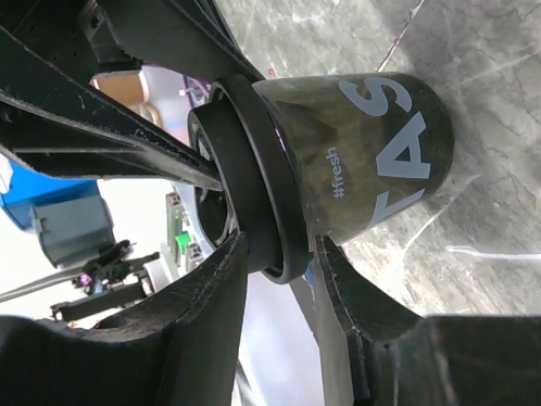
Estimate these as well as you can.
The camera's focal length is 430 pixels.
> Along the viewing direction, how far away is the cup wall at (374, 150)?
160 millimeters
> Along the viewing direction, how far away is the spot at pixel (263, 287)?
530 millimeters
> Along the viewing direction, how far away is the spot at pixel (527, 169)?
162 millimeters
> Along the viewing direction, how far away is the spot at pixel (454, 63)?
179 millimeters
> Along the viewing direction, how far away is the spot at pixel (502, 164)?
172 millimeters
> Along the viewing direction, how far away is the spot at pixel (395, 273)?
267 millimeters
